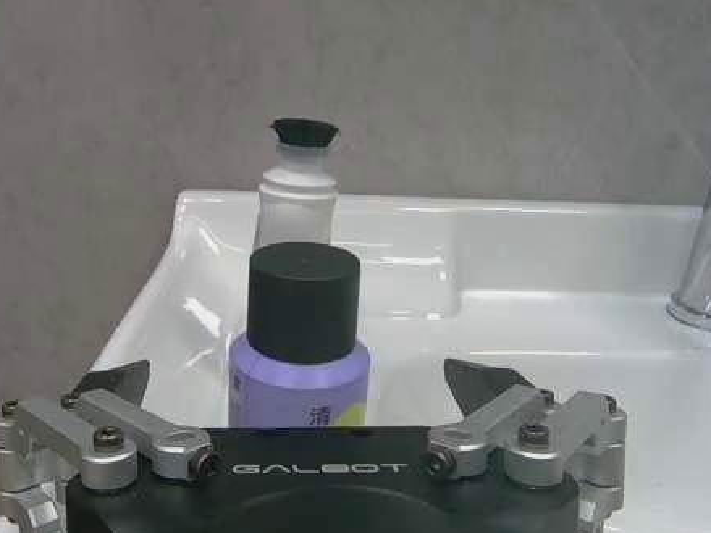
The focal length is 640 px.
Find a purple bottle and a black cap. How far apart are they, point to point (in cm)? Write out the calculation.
Purple bottle: at (301, 367), depth ≈ 18.5 cm
Black cap: at (304, 283), depth ≈ 18.2 cm
Offset across the image ≈ 2.5 cm
Depth offset = 18.5 - 18.2 = 0.3 cm
Total distance = √(offset across the image² + depth offset²) = √(2.5² + 0.3²) = 2.5 cm
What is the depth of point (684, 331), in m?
0.443
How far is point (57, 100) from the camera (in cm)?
50.0
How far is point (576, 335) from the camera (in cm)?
43.9
